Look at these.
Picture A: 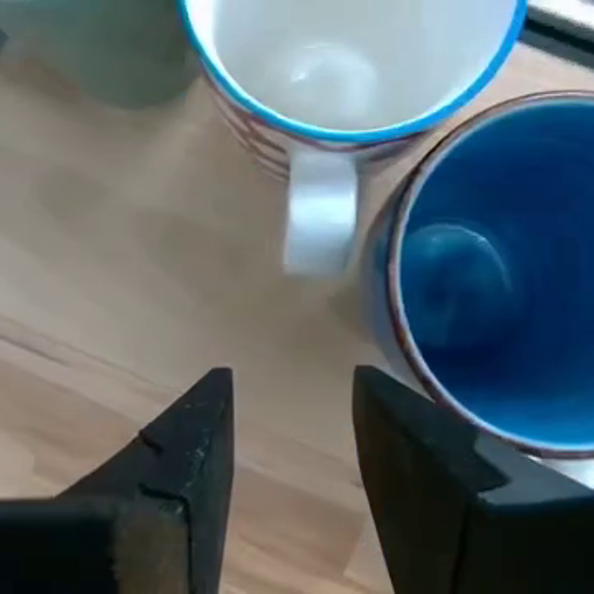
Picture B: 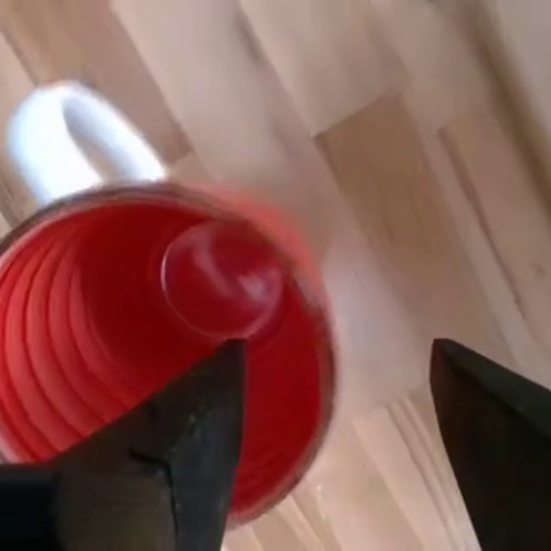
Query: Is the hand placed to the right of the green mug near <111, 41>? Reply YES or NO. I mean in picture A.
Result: YES
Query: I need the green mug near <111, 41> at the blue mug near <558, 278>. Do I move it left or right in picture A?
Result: right
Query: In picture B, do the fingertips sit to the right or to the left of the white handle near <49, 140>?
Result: right
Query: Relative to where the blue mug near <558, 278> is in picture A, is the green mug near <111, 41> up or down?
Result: up
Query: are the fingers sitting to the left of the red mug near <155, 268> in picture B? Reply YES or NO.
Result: NO
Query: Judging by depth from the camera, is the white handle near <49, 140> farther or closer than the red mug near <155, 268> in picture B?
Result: closer
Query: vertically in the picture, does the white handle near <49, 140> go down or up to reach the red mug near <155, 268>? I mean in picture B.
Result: down
